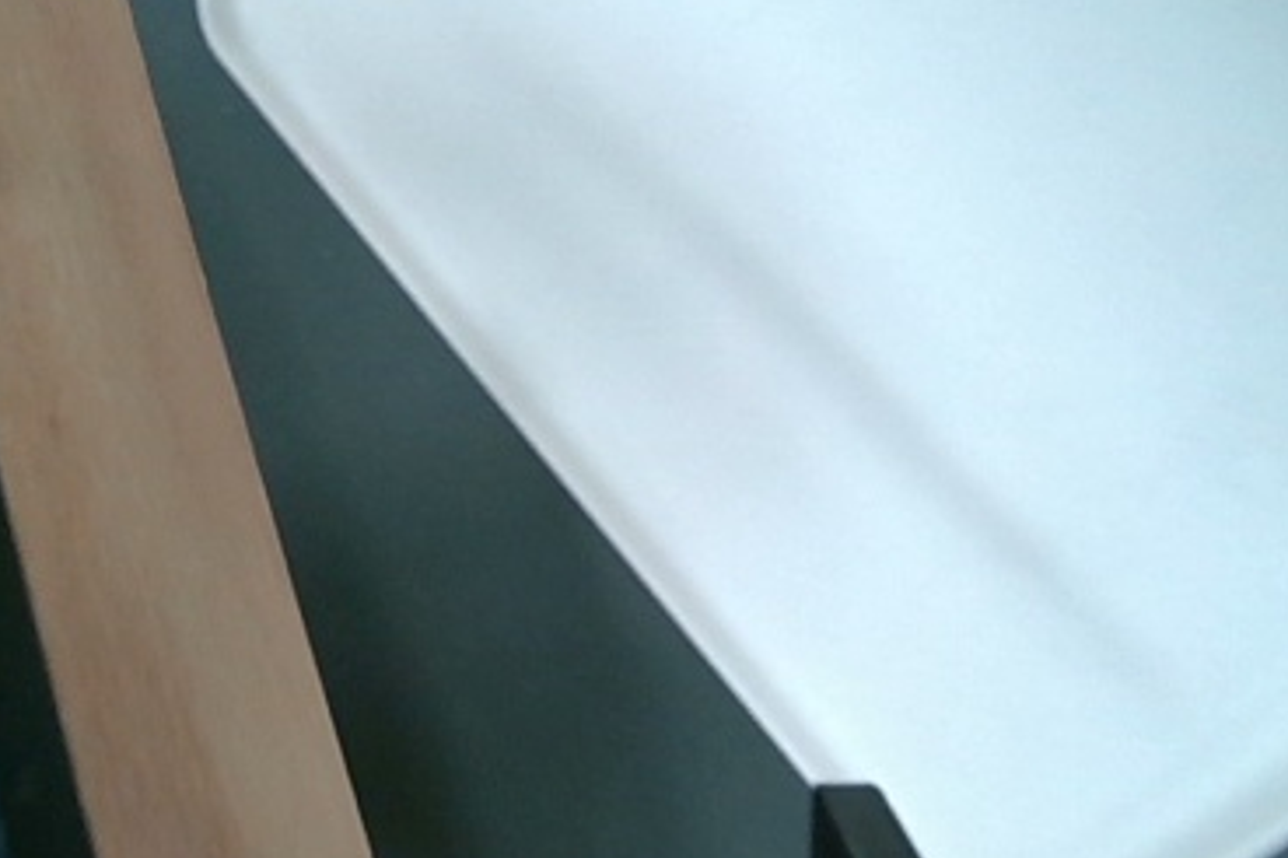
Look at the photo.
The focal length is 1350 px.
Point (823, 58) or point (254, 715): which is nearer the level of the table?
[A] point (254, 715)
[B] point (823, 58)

[B] point (823, 58)

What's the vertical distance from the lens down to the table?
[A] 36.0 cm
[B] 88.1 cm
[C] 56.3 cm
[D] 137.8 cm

[A] 36.0 cm

